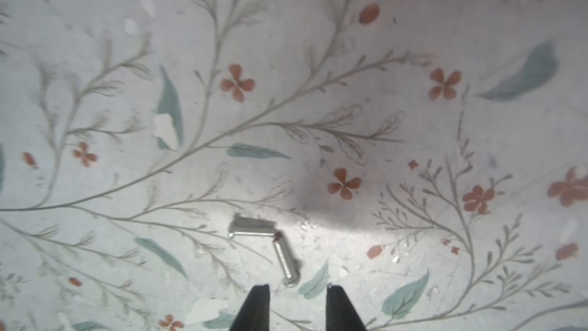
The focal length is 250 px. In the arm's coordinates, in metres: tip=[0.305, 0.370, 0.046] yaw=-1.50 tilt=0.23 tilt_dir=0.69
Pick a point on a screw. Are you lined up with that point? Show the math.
Screw: at (288, 265)
Spot straight below the gripper: (306, 247)
Offset right in the image ≈ -0.010 m
Offset up in the image ≈ -0.010 m
Image right, in the arm's axes = (cos(yaw), sin(yaw)) = (cos(-1.50), sin(-1.50)) = (0.071, -0.997)
Image up, in the arm's axes = (-sin(yaw), cos(yaw)) = (0.997, 0.071)
Move = offset right · image right + offset up · image up = -0.010 · (0.071, -0.997) + (-0.010) · (0.997, 0.071) = (-0.011, 0.009) m
Target = tip + move = (0.305, 0.370) + (-0.011, 0.009) = (0.294, 0.379) m
Distance to move = √((-0.011)² + 0.009²) = 0.014 m
Lined up (within 0.02 m)? 0.014 < 0.02, so yes
